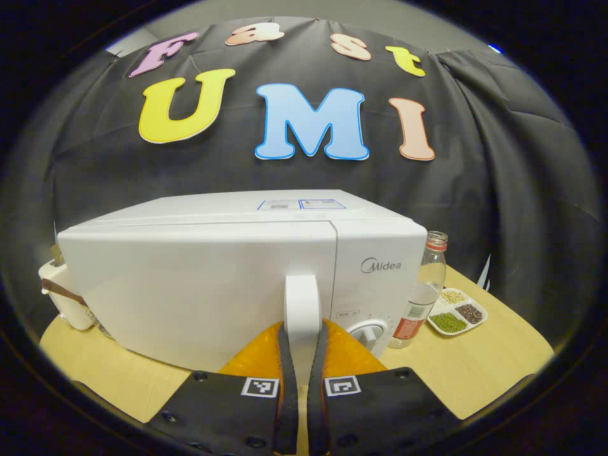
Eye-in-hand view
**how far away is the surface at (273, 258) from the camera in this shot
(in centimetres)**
13cm.

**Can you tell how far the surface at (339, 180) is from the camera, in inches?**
25in.

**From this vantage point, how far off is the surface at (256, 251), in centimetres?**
13cm.

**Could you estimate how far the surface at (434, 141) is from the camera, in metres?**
0.62m.

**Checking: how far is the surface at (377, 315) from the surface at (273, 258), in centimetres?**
12cm.

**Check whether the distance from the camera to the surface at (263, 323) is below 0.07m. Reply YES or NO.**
NO.

